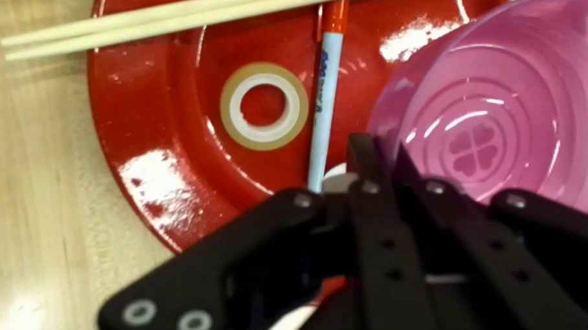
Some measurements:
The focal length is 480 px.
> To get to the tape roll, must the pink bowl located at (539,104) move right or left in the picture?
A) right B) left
B) left
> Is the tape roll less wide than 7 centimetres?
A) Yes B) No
A) Yes
